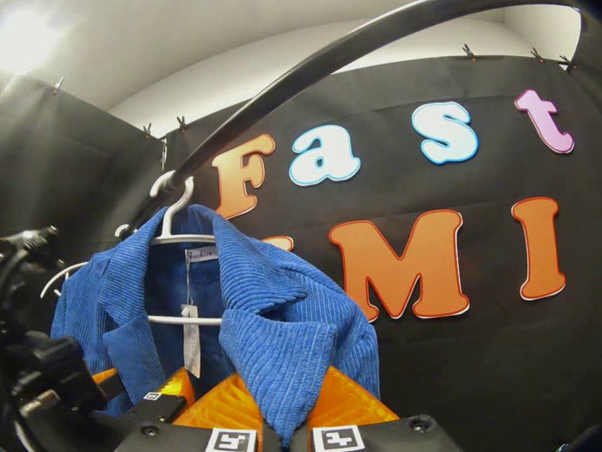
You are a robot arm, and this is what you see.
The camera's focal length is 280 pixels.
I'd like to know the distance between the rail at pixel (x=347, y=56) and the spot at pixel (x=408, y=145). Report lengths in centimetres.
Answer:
The distance is about 76.8cm.
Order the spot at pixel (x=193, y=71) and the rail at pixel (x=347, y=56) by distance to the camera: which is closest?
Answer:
The rail at pixel (x=347, y=56), it seems.
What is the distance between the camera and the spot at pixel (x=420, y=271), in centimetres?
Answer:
About 70.9cm from the camera.
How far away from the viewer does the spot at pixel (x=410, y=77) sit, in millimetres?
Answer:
About 875mm.
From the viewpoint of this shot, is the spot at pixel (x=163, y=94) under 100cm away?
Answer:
no
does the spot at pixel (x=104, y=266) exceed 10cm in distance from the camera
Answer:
yes
